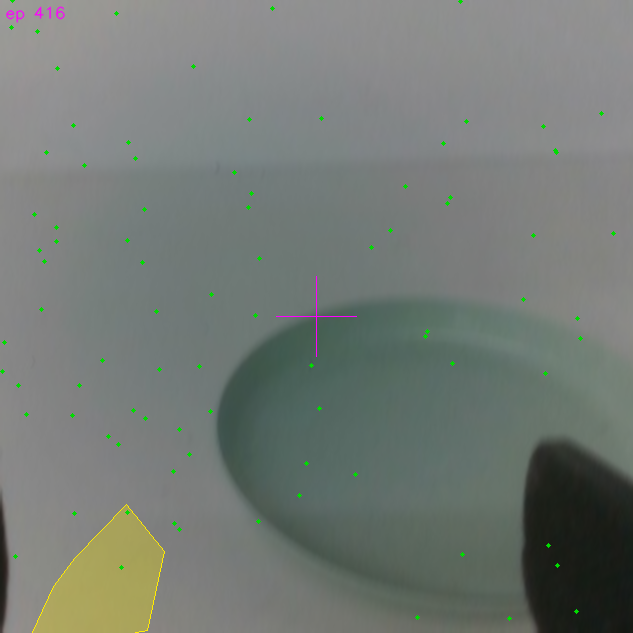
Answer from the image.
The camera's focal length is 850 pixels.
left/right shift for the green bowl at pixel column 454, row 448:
9.0 cm right
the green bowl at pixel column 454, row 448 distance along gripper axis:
22.0 cm
